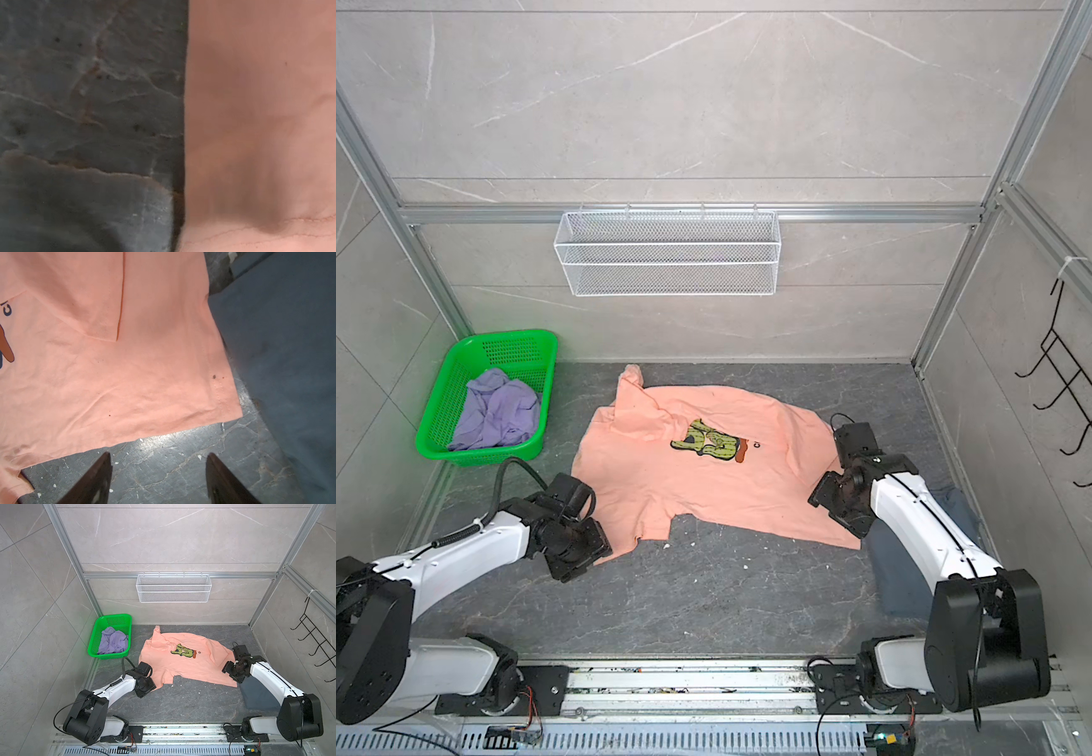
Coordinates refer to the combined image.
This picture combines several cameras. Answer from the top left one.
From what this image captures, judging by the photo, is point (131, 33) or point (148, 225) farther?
point (148, 225)

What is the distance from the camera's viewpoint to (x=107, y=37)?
0.074 metres

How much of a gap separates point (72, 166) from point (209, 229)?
0.161 ft

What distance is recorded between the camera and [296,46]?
7.8 centimetres

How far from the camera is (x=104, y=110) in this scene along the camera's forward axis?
0.081 meters

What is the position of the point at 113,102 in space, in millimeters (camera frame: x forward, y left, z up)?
(80, 13, 6)

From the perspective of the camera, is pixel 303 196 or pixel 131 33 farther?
pixel 303 196

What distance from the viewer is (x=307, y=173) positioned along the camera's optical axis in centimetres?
9.6

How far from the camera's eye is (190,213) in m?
0.097

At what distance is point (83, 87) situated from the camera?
7.8cm

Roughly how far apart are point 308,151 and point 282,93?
23 millimetres

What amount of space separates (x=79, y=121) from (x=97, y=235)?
36 mm

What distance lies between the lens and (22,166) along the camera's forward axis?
8.5cm

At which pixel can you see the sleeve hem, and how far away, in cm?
(298,236), 10.5 cm

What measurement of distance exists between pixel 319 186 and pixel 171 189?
0.176 ft

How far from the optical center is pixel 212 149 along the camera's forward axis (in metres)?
0.089

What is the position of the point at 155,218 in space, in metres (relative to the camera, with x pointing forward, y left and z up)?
(0.097, 0.003, -0.028)
